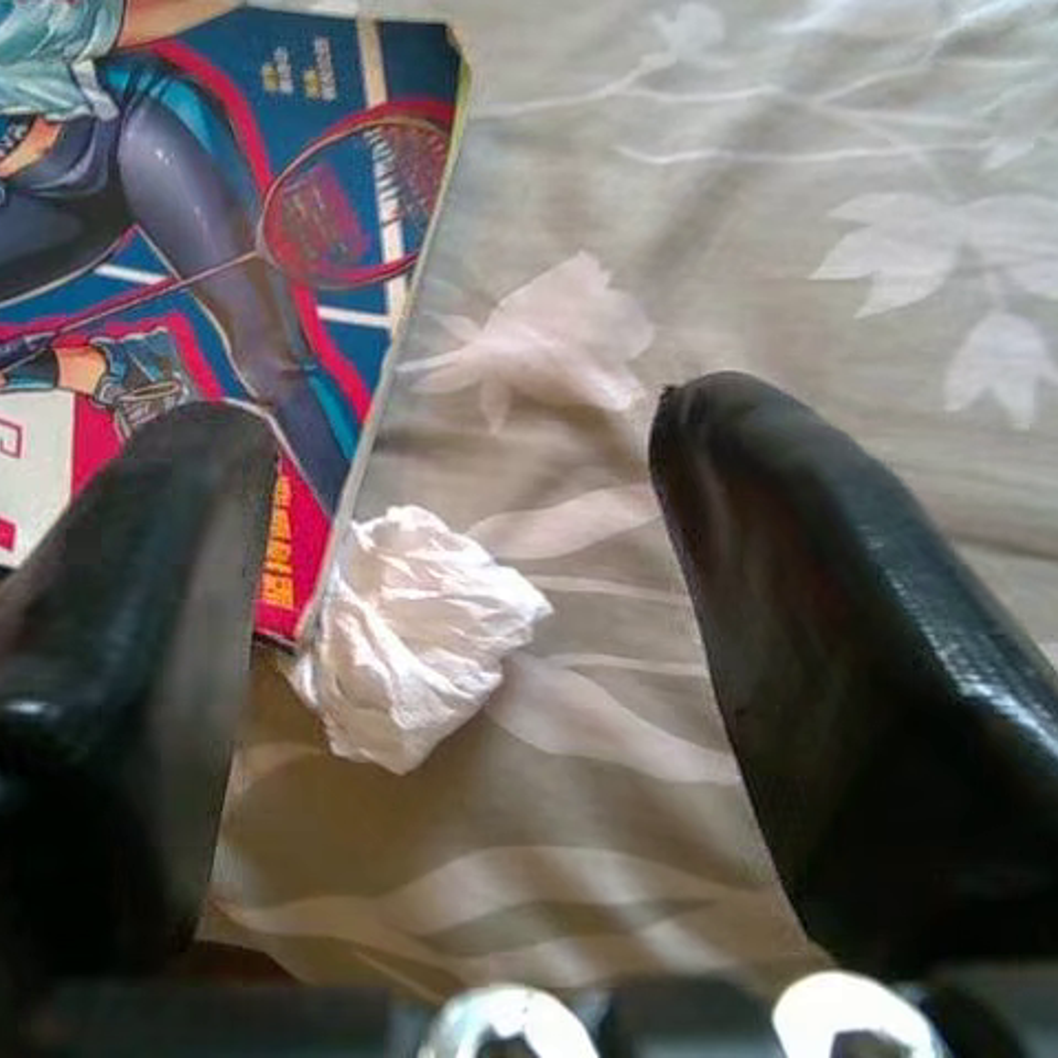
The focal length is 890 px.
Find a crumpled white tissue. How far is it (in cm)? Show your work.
Position in the image: (419, 635)
Edge pixels: (328, 741), (473, 538)
Span in the image = sqrt((473 - 328)^2 + (741 - 538)^2) = 249 px
Real span ≈ 5.1 cm
Depth = focal length * real span / span in the image = 890 * 5.1 / 249 = 18.2 cm
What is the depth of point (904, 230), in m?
0.23
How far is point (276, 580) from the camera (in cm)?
18.9
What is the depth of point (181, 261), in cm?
20.9
